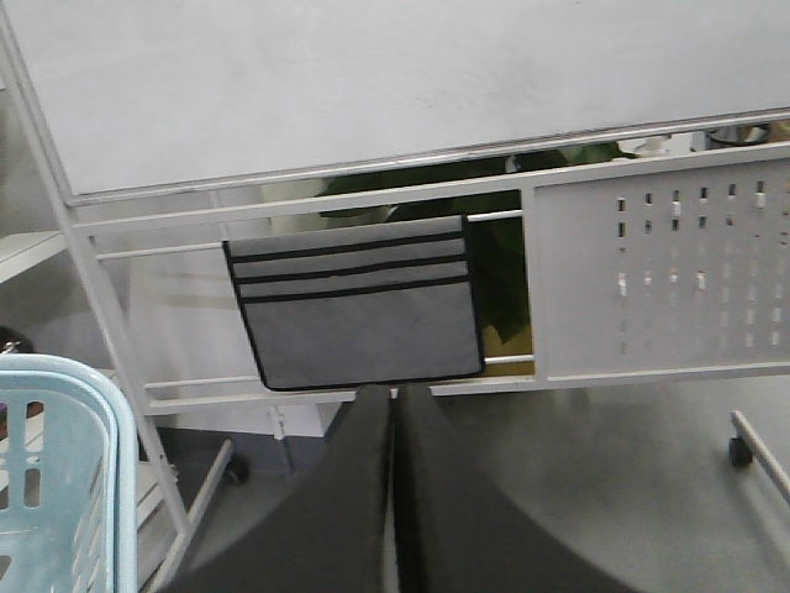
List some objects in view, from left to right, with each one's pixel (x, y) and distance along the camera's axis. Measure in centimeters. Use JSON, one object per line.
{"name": "light blue plastic basket", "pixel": [68, 452], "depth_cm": 32.5}
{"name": "white metal rack", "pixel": [136, 119], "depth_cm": 92.7}
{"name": "gray cloth with black stripes", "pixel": [382, 303], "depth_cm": 99.9}
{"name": "white perforated metal panel", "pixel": [670, 269], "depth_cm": 94.6}

